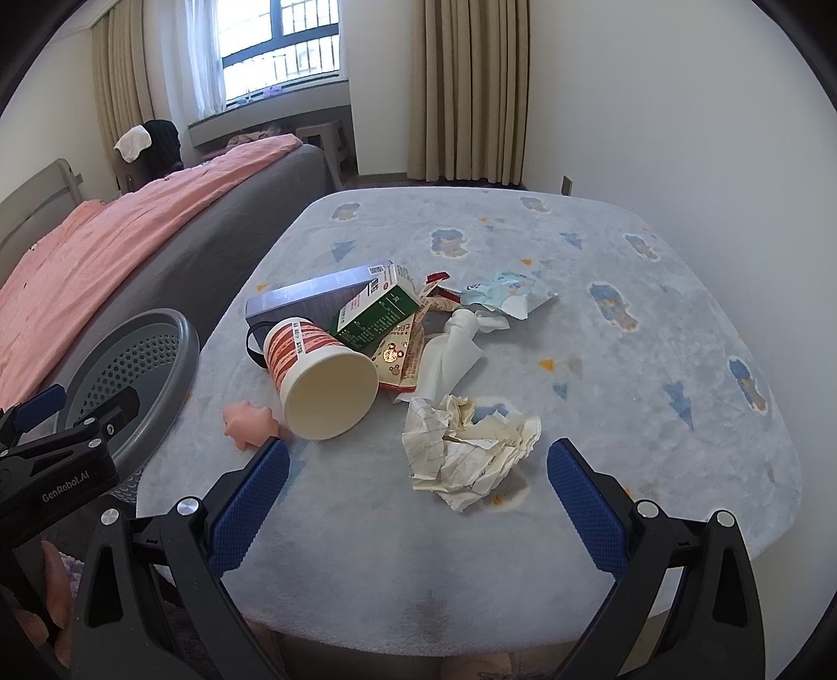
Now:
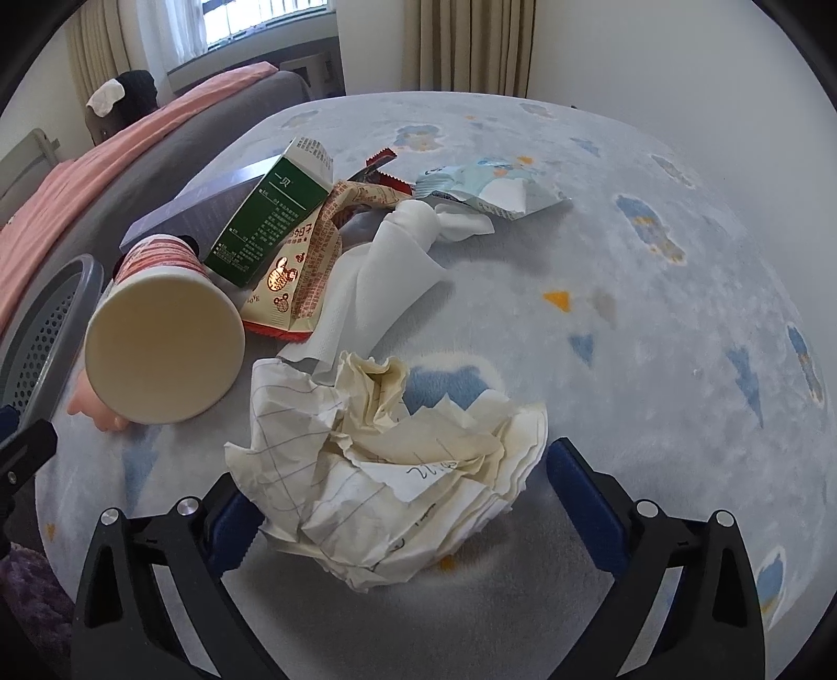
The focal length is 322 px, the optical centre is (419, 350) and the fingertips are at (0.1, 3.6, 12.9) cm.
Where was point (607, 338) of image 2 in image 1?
[575, 384]
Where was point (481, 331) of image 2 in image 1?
[506, 384]
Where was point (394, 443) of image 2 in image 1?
[473, 433]
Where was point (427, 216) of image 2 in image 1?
[472, 319]
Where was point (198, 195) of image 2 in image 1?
[312, 289]
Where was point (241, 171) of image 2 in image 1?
[341, 275]
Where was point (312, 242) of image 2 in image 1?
[410, 335]
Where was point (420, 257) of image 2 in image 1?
[471, 344]
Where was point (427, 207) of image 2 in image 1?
[471, 313]
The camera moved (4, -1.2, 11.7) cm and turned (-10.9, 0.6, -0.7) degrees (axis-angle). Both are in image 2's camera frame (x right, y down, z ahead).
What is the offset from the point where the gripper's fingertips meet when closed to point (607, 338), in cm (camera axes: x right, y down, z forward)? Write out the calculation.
In image 1: (575, 384)
Lens distortion: large, but it has little effect on this depth
Corrected for the turn = (575, 384) rotated by (10.9, -0.6, 0.7) degrees = (570, 324)
Parallax in x = 570 − 607 = -37 px
Pixels from centre = 570 − 419 = 151 px
Depth = (focal length × move right − pixels from centre × move ahead) / parallax = (322 × 4 − 151 × 11.7) / (-37) = (1288 − 1766.7) / (-37) = -478.7 / (-37) = 12.9 cm
Right of the camera ≈ 8.5 cm
Down from the camera ≈ -0.6 cm
Offset = (right, down, depth) − fingertips = (8.5, -0.6, 12.9) − (0.1, 3.6, 12.9) = (8.4, -4.2, 0.0) cm
Between the fingers? no
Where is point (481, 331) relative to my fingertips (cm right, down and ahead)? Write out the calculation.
In image 1: (506, 384)
Lens distortion: too large to triangulate
Depth ≈ 14.3 cm
Right of the camera = (x − centre x) × depth / focal length = (481 − 419) × 14.3 / 322 = 2.8 cm
Down from the camera = (y − centre y) × depth / focal length = (331 − 350) × 14.3 / 322 = -0.8 cm
Offset = (right, down, depth) − fingertips = (2.8, -0.8, 14.3) − (0.1, 3.6, 12.9) = (2.7, -4.4, 1.4) cm
Between the fingers? no
